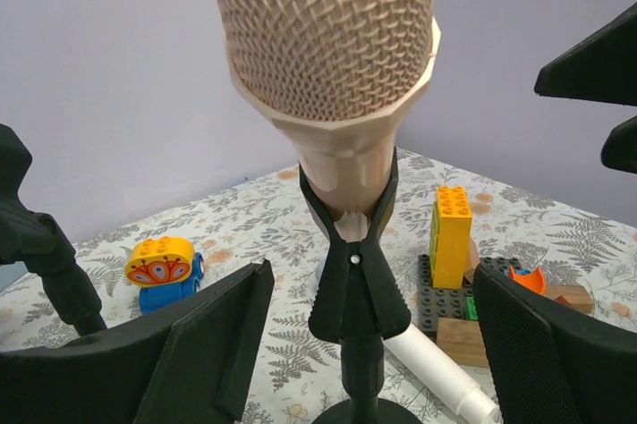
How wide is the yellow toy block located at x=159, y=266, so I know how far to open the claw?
Around 4.6 cm.

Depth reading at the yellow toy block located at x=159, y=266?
Around 39.3 cm.

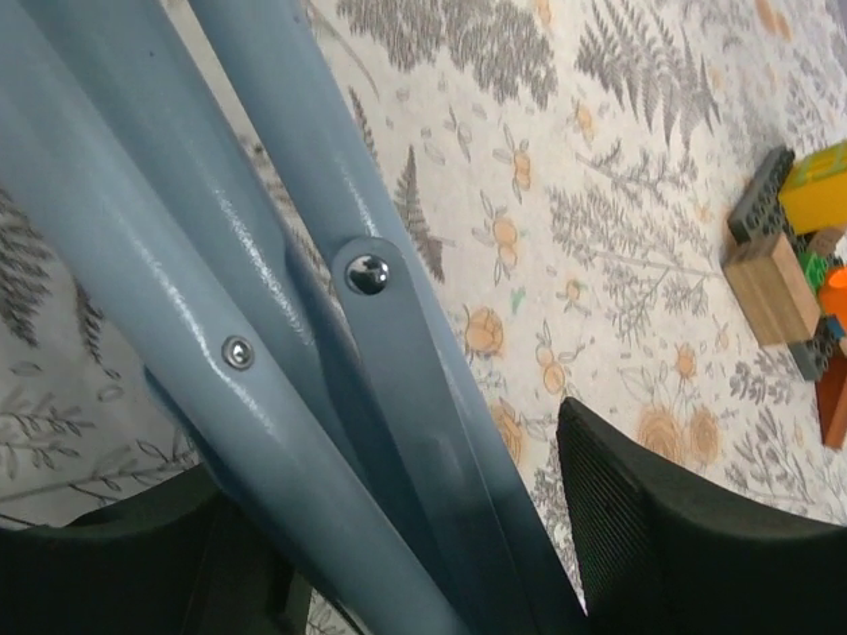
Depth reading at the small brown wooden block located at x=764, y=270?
Around 33.1 cm.

